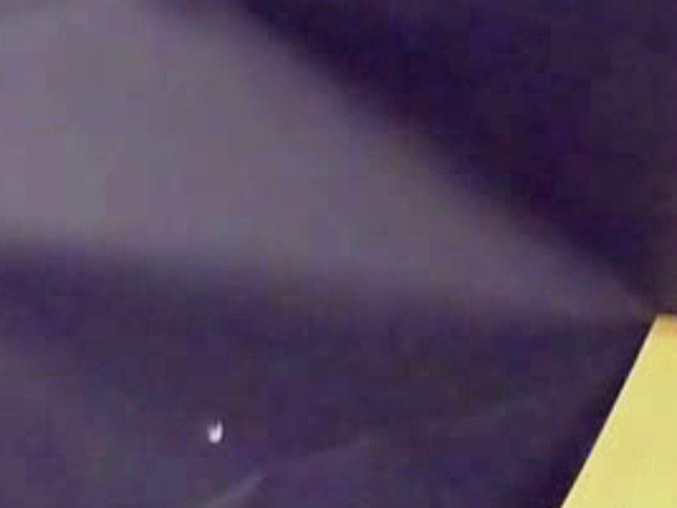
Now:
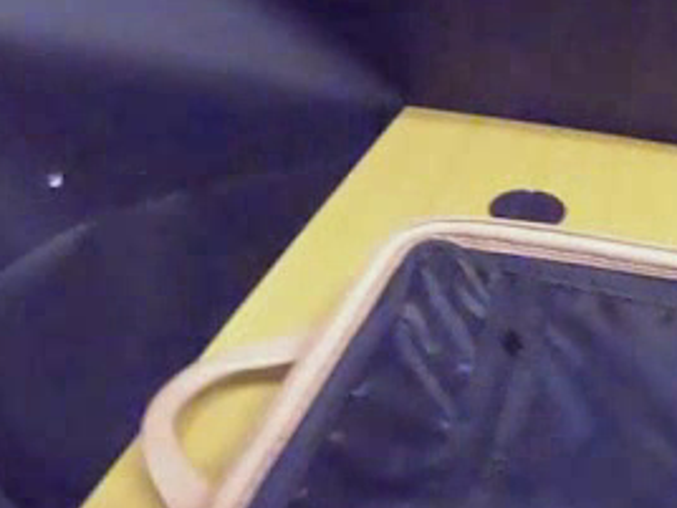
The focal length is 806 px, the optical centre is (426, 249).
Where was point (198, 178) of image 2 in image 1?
[398, 416]
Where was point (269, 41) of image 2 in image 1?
[478, 242]
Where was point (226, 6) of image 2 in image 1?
[439, 202]
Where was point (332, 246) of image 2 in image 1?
out of view
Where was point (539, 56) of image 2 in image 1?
out of view
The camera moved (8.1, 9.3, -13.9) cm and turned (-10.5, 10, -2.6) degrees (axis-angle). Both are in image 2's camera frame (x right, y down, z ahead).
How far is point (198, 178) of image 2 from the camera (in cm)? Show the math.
In image 1: (398, 416)
Lens distortion: too large to triangulate
Estimated depth ~ 60.5 cm
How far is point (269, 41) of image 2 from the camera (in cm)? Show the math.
In image 1: (478, 242)
Lens distortion: too large to triangulate
Estimated depth ~ 57.7 cm
